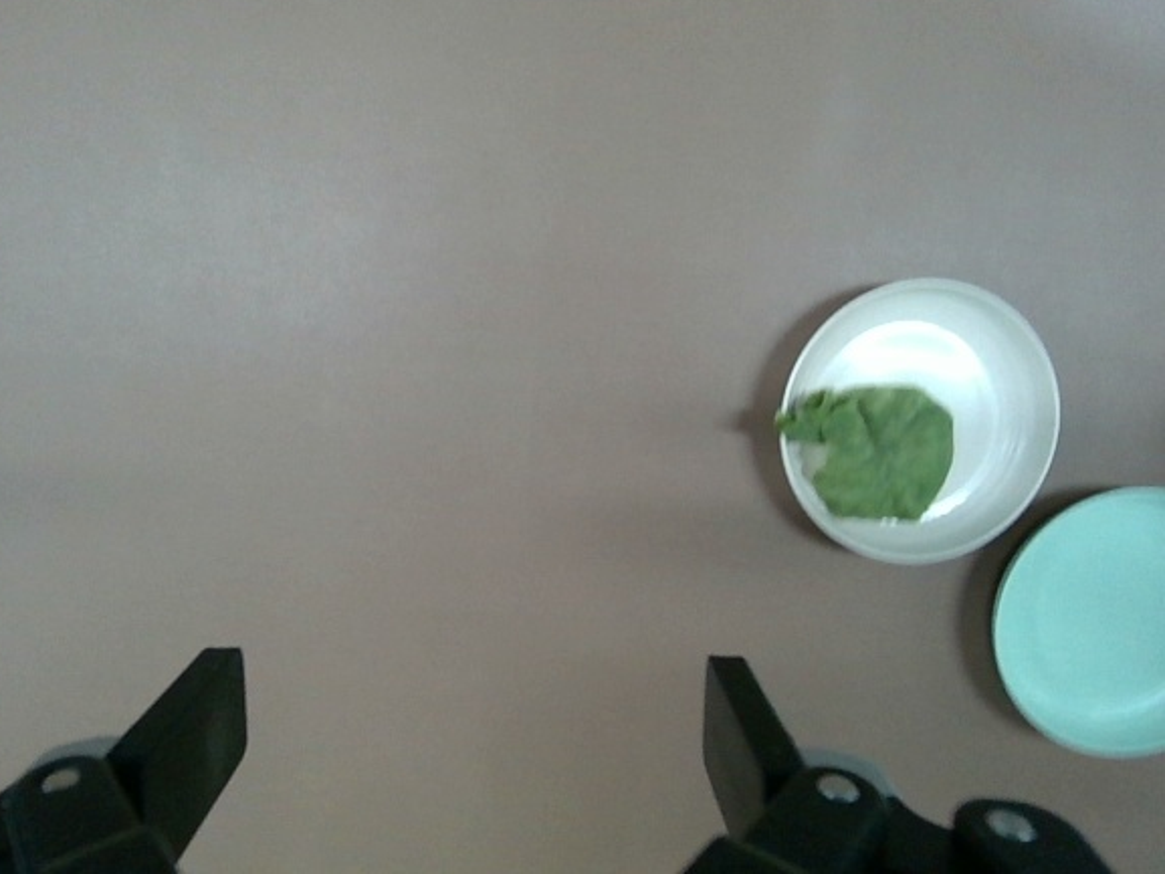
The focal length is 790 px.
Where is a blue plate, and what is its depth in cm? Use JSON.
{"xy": [1081, 592], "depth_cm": 57.6}
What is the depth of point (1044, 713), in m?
0.577
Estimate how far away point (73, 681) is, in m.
0.572
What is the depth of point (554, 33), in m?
0.536
